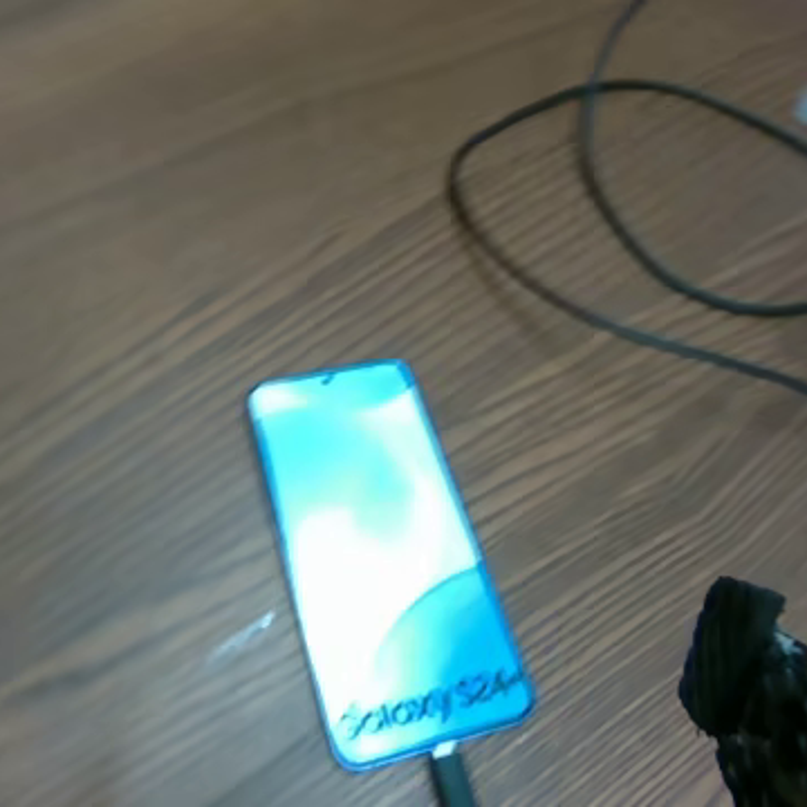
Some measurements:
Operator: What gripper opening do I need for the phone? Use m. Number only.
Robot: 0.076
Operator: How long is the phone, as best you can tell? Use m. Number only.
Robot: 0.157
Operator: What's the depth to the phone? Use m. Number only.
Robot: 0.267
